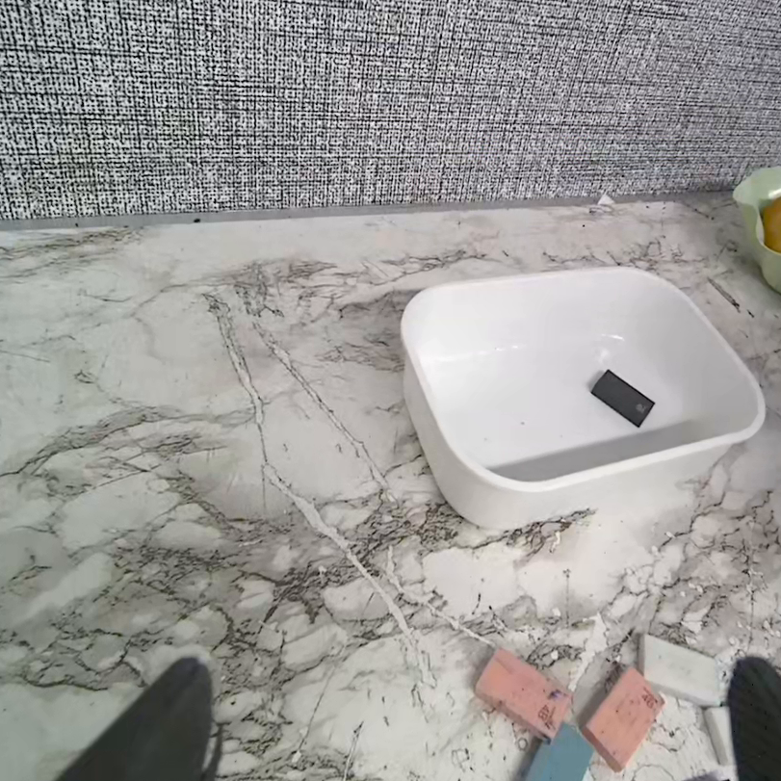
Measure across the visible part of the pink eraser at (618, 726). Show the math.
Actual size ≈ 4.3 cm
Endpoints: (599, 754), (648, 684)
Size in pixels = sqrt((648 - 599)^2 + (754 - 684)^2) = 85 px
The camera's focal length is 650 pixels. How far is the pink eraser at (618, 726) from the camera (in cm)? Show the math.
Depth = focal length * actual size / size in pixels = 650 * 4.3 / 85 = 32.9 cm
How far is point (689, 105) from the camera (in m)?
0.715
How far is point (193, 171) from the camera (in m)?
0.542
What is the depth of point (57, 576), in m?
0.324
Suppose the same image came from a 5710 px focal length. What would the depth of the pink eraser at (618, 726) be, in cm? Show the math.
Depth = focal length * actual size / size in pixels = 5710 * 4.3 / 85 = 288.9 cm
